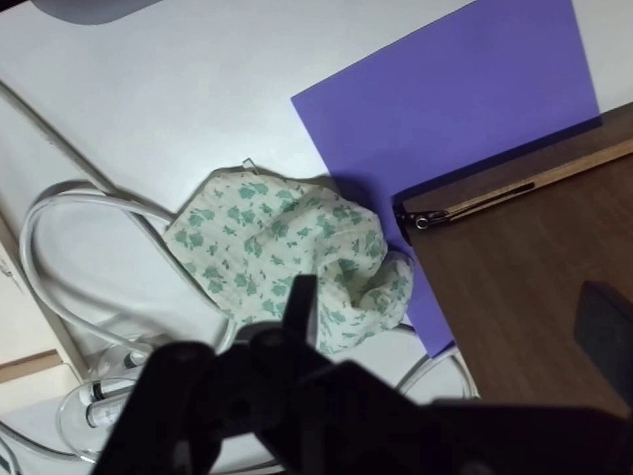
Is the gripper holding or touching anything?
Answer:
It doesn't seem to be holding anything, though it overlaps the cloth in view, so whether it's touching it is unclear.
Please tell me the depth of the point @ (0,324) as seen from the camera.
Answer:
50.5cm
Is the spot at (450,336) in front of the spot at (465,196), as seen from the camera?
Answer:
no
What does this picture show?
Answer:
A dark gripper is above a white surface with a crumpled, green-patterned pale cloth, a purple sheet, pale cables, clear items at the lower left and a brown wooden object on the right.
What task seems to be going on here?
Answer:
The gripper may be about to pick up or move the patterned cloth, but the photo alone doesn't make the task certain.
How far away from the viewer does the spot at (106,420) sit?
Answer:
48.2cm
